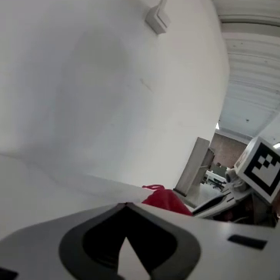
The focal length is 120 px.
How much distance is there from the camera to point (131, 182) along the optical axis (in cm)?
57.2

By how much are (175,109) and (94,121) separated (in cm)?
48.3

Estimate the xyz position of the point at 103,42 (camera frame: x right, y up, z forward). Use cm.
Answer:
(-9.4, 28.2, 27.1)

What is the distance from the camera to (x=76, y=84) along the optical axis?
261 mm

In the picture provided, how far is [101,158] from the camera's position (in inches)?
15.24

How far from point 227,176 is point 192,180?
1.01 m

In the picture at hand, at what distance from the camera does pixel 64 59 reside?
0.22m

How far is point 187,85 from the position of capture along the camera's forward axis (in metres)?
0.68

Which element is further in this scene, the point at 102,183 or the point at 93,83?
the point at 93,83

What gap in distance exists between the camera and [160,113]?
1.846 ft

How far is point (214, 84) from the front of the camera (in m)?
1.09

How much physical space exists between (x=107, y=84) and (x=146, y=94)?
0.18 metres

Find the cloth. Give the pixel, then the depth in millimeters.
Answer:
[165, 198], 217 millimeters

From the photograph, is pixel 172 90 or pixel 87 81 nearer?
pixel 87 81

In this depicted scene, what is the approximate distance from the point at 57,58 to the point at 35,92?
97mm

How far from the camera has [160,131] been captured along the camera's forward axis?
2.007ft

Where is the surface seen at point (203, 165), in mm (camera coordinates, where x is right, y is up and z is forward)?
(757, -293, 1296)
